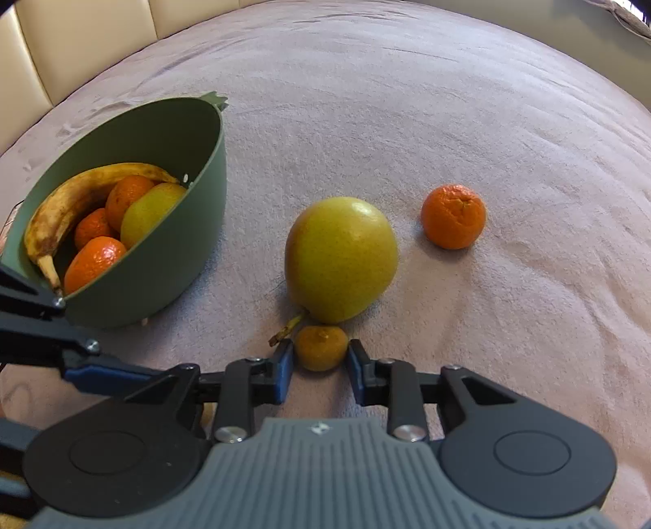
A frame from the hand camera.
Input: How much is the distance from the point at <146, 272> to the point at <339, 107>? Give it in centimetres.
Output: 28.2 cm.
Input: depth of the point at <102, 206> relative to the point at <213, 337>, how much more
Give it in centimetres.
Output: 3.5 cm.
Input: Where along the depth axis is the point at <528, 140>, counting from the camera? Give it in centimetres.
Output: 27.3 cm.
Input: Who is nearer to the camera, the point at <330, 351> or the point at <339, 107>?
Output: The point at <330, 351>.
